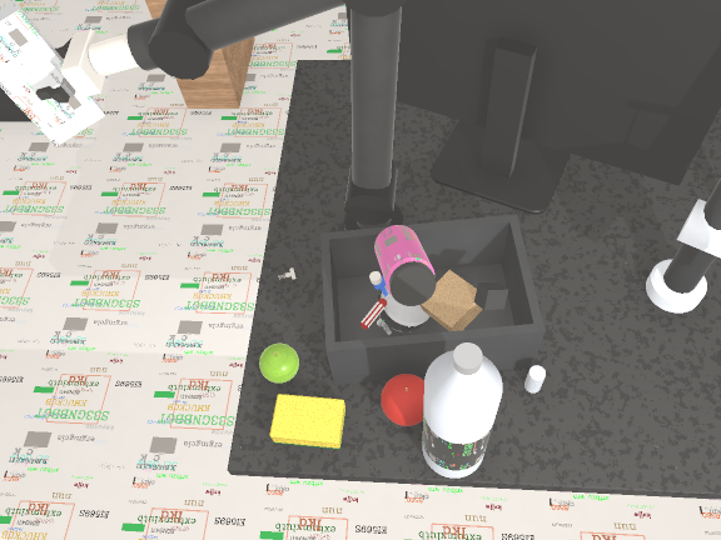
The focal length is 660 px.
depth from camera for the box at (x=28, y=70)
Answer in a sentence.
The box at (x=28, y=70) appears at a camera distance of 0.901 meters.
Depth reading at the cylinder at (x=535, y=379)? Answer in a sentence.
The camera is separated from the cylinder at (x=535, y=379) by 0.942 meters.
Depth of the block at (x=491, y=295) from the viewer? Answer in a sentence.
The block at (x=491, y=295) has a depth from the camera of 0.936 meters.
Which is at less depth: the surface at (x=720, y=103) or the surface at (x=401, y=110)? Answer in a sentence.
Weighing the surface at (x=720, y=103) against the surface at (x=401, y=110) for camera distance, the nearer is the surface at (x=720, y=103).
How far away does the jar at (x=404, y=265) sit from the point where this was shot? Answer in a sentence.
From the viewpoint of this photo, the jar at (x=404, y=265) is 0.881 meters away.
What is the direct line distance between the surface at (x=314, y=430) and the surface at (x=720, y=103)? Answer in a sentence.
The direct distance between the surface at (x=314, y=430) and the surface at (x=720, y=103) works out to 0.721 meters.
From the camera, how far is the surface at (x=418, y=101)? Answer in a sentence.
The picture puts the surface at (x=418, y=101) at a depth of 1.178 meters.
Need depth of the surface at (x=523, y=289) from the camera. Answer in a sentence.
The surface at (x=523, y=289) has a depth from the camera of 0.952 meters.
